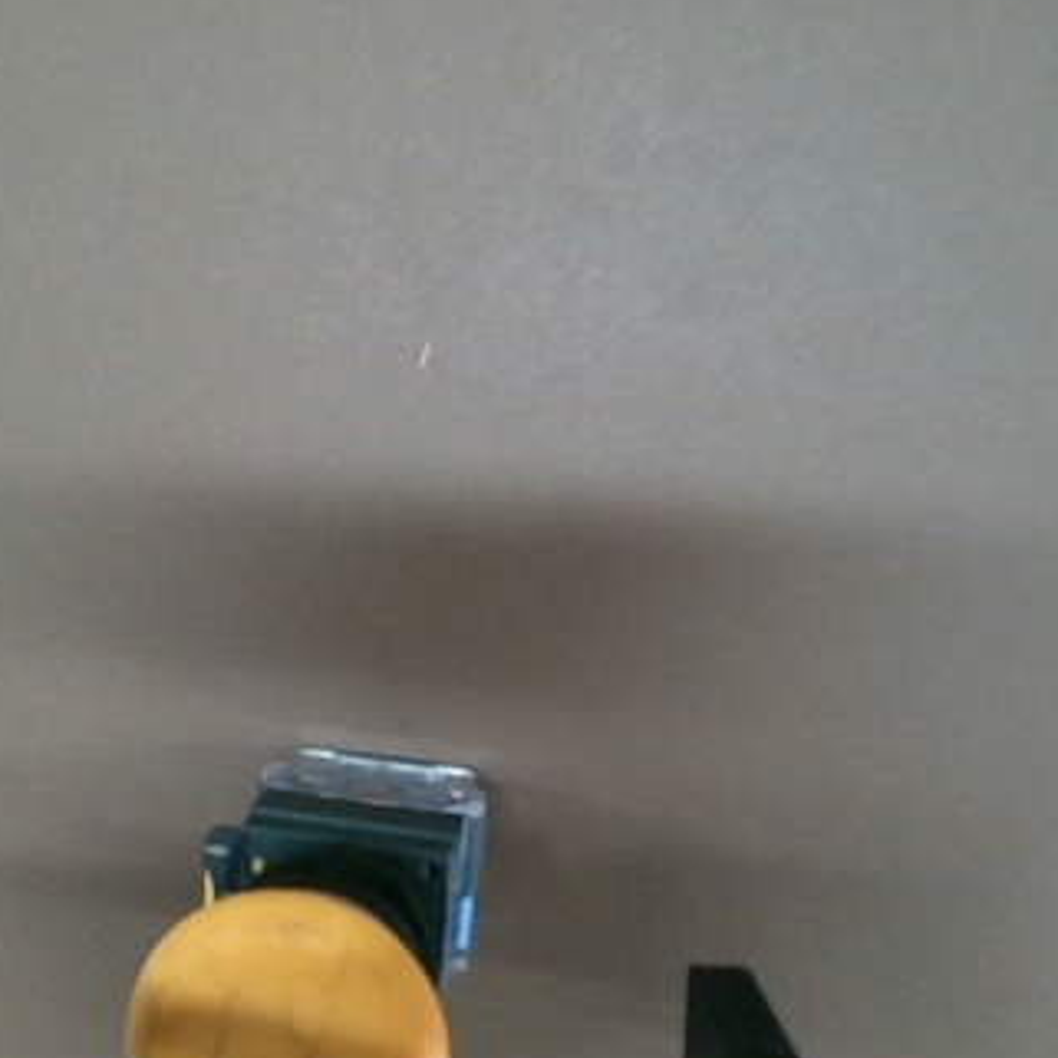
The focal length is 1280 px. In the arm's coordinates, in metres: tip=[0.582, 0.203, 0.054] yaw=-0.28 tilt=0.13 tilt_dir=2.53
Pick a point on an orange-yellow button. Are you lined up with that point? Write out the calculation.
Orange-yellow button: at (285, 1046)
Going straight down, the gripper lands at: (323, 996)
Error right in the picture ≈ -0.001 m
Error up in the picture ≈ 0.003 m
Picture right, in the arm's axes = (cos(yaw), sin(yaw)) = (cos(-0.28), sin(-0.28)) = (0.961, -0.276)
Picture up, in the arm's axes = (-sin(yaw), cos(yaw)) = (0.276, 0.961)
Move = error right × picture right + error up × picture up = -0.001 × (0.961, -0.276) + 0.003 × (0.276, 0.961) = (0.000, 0.003) m
Target = tip + move = (0.582, 0.203) + (0.000, 0.003) = (0.582, 0.206) m
Distance to move = √(0.000² + 0.003²) = 0.003 m
Lined up (within 0.02 m)? 0.003 < 0.02, so yes
